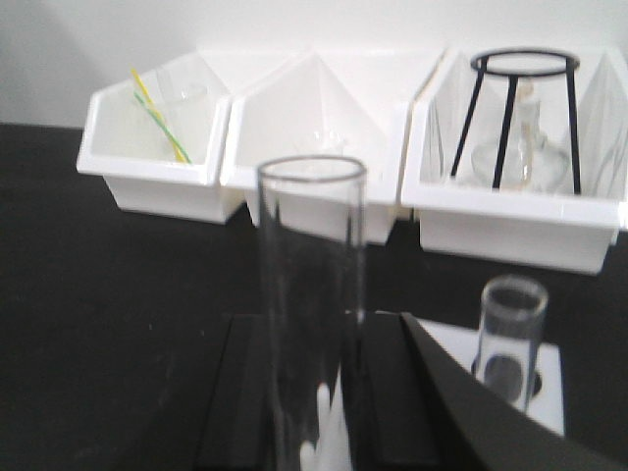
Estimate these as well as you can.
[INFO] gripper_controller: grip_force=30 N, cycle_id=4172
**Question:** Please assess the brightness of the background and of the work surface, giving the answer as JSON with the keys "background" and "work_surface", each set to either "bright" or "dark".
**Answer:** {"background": "bright", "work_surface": "dark"}

**Question:** How far away does the spot at pixel column 580, row 93 sit from the point where this was shot?
**Answer:** 19.0 in

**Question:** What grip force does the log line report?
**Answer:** The reported grip force is 30 N.

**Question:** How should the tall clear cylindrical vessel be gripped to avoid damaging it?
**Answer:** Gently, with light, even pressure.

**Question:** In this image, which is closer: the point near column 549, row 384 or the spot at pixel column 154, row 122?
**Answer:** The point near column 549, row 384

**Question:** Please tell me the depth of the spot at pixel column 24, row 232 as seen from the camera.
**Answer:** 19.3 in

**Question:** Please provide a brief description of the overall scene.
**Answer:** A tall clear cylindrical vessel stands between the dark fingers of a gripper, above a black surface. A smaller clear vessel rests on a white pad to the right. Behind them is a row of white open containers, one holding thin yellow and green sticks and another holding a black ring stand with a clear vessel.

**Question:** How much distance separates the camera from the spot at pixel column 88, row 186?
**Answer:** 22.4 in

